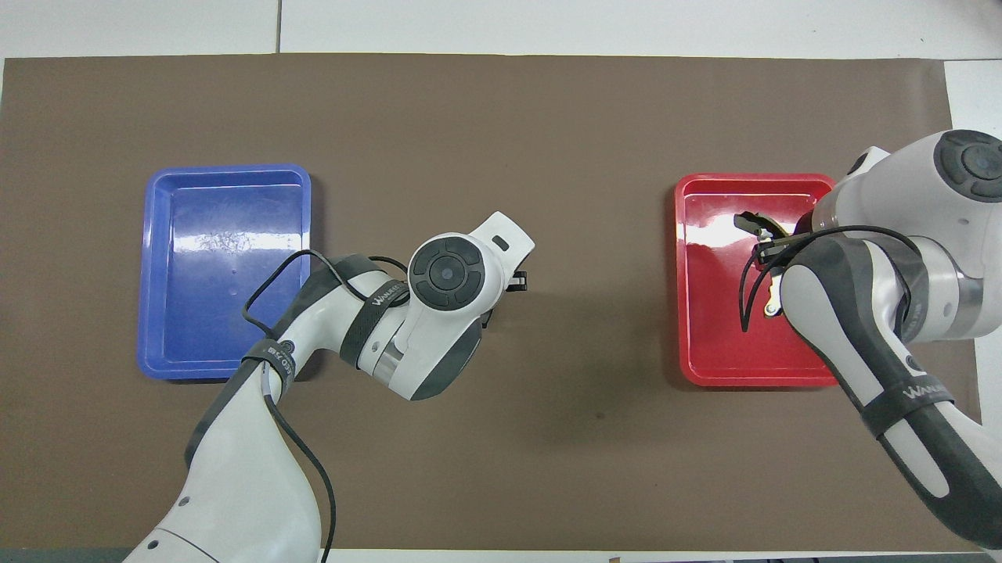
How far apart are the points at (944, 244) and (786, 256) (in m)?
0.21
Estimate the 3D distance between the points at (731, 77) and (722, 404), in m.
0.54
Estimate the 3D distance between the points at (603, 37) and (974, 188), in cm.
63.3
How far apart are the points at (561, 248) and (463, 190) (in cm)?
18.7
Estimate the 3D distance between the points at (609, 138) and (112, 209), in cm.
82.4
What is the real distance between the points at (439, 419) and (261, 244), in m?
0.40
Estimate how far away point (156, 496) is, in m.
0.81
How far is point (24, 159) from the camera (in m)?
0.89
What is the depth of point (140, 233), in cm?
86.4
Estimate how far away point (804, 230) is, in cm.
62.2
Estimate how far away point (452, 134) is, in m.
0.89
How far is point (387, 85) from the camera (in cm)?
89.3
